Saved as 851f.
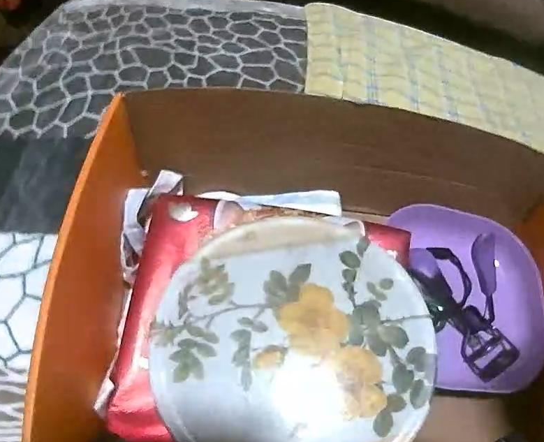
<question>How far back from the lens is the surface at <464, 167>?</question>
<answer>26.9 centimetres</answer>
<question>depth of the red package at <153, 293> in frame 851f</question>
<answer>21.6 centimetres</answer>
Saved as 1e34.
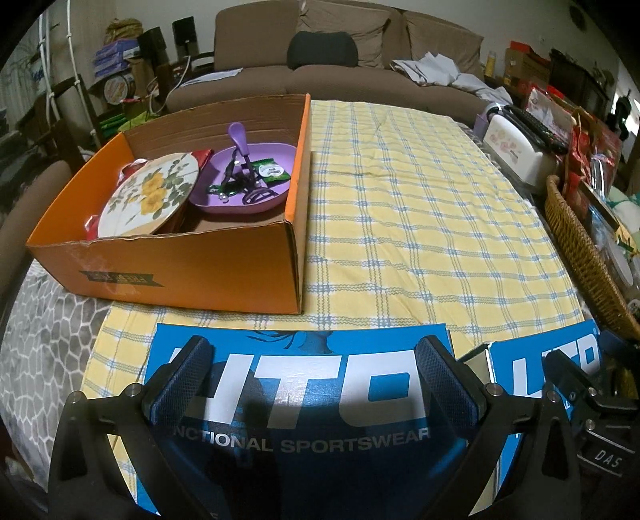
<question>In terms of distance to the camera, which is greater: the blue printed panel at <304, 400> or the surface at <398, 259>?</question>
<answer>the surface at <398, 259></answer>
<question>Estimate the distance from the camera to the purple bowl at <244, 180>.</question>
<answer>27.2 centimetres</answer>
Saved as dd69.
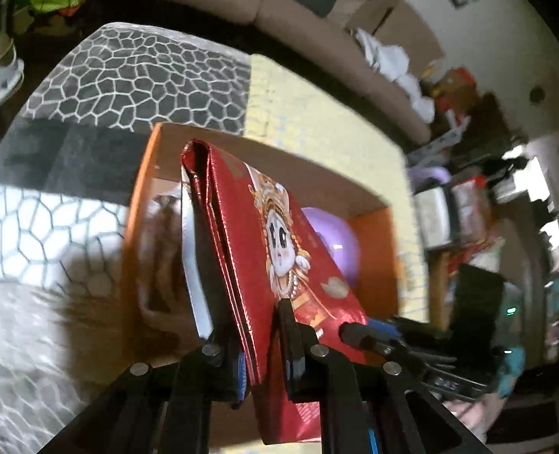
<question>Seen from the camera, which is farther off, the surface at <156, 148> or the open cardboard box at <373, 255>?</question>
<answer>the open cardboard box at <373, 255></answer>
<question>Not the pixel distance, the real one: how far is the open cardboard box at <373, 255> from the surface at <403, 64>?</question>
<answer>147.9 centimetres</answer>
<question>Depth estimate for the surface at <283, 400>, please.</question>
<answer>9.2 centimetres</answer>
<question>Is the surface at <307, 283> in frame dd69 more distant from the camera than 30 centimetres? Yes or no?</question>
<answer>no</answer>
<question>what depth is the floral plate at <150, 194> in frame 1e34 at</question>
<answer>22.1 centimetres</answer>
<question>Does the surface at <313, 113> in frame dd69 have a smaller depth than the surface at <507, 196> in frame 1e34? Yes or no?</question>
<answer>no</answer>
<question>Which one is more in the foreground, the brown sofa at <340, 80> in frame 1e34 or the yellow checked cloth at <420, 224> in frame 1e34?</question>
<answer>the yellow checked cloth</answer>
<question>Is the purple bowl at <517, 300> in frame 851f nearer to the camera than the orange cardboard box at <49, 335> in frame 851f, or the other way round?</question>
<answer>the orange cardboard box</answer>
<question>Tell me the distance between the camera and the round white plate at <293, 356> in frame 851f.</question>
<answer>20.2 centimetres</answer>
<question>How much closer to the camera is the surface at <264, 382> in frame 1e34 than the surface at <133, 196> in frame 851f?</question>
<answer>13.9 centimetres</answer>
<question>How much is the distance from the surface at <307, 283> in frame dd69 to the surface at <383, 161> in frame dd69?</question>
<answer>52.1 centimetres</answer>
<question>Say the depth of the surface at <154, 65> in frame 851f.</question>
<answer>39.1 centimetres</answer>
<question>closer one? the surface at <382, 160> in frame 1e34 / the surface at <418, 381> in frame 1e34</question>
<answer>the surface at <418, 381> in frame 1e34</answer>
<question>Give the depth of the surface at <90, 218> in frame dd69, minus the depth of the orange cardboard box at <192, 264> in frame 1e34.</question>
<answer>4.6 centimetres</answer>
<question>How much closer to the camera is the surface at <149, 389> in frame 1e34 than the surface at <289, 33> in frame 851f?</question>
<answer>39.5 centimetres</answer>
